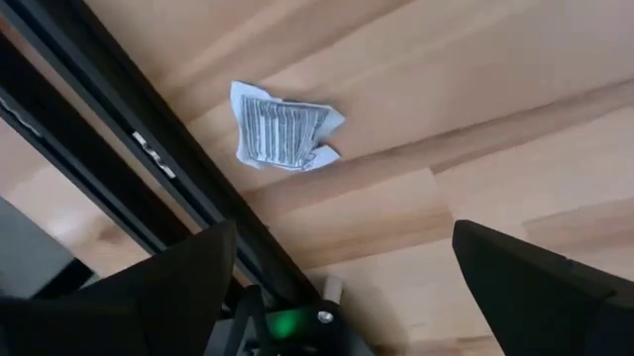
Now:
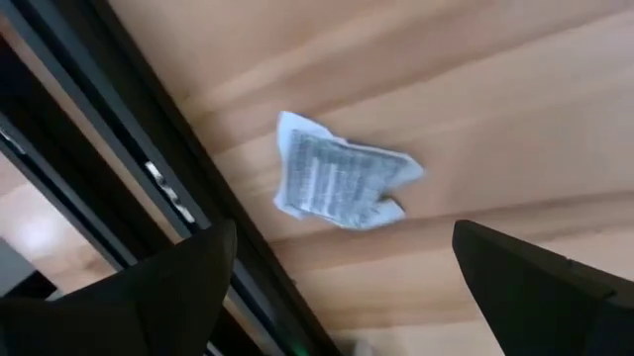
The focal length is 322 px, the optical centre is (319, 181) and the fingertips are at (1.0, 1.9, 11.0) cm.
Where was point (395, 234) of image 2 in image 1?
[336, 174]
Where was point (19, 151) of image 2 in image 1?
[36, 136]
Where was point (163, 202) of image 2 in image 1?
[151, 164]
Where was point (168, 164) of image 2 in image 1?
[151, 133]
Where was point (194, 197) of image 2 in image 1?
[173, 157]
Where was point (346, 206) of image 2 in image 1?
[291, 153]
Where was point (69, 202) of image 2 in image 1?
[82, 176]
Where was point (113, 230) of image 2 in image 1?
[118, 196]
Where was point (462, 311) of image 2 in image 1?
[407, 238]
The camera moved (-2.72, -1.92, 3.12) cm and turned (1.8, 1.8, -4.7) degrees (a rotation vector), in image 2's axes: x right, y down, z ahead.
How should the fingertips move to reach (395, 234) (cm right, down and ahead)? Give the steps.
Match in image 1: (336, 174)
Lens distortion: small
With the camera's turn undone = (336, 174) rotated by (-1.8, -1.8, 4.7) degrees = (326, 185)
Parallax in x = 326 − 395 = -69 px
Pixels from centre = 326 − 319 = 7 px
Depth = (focal length × move right − pixels from centre × move ahead) / parallax = (322 × (-2.72) − 7 × 3.12) / (-69) = (-875.84 − 21.84) / (-69) = -897.68 / (-69) = 13.0 cm
Right of the camera = (x − centre x) × depth / focal length = (395 − 319) × 13.0 / 322 = 3.1 cm
Down from the camera = (y − centre y) × depth / focal length = (234 − 181) × 13.0 / 322 = 2.1 cm
Offset = (right, down, depth) − fingertips = (3.1, 2.1, 13.0) − (1.0, 1.9, 11.0) = (2.1, 0.2, 2.0) cm
Would the fingertips close on that exact spot? no
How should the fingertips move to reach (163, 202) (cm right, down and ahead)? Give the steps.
Match in image 1: (151, 164)
Lens distortion: small
With the camera's turn undone = (151, 164) rotated by (-1.8, -1.8, 4.7) degrees = (140, 160)
Parallax in y = 160 − 202 = -42 px
Pixels from centre = 160 − 181 = -21 px
Depth = (focal length × move down − pixels from centre × move ahead) / parallax = (322 × (-1.92) − (-21) × 3.12) / (-42) = (-618.24 − (-65.52)) / (-42) = -552.72 / (-42) = 13.2 cm
Right of the camera = (x − centre x) × depth / focal length = (163 − 319) × 13.2 / 322 = -6.4 cm
Down from the camera = (y − centre y) × depth / focal length = (202 − 181) × 13.2 / 322 = 0.9 cm
Offset = (right, down, depth) − fingertips = (-6.4, 0.9, 13.2) − (1.0, 1.9, 11.0) = (-7.4, -1.0, 2.2) cm
Would the fingertips close on that exact spot? no
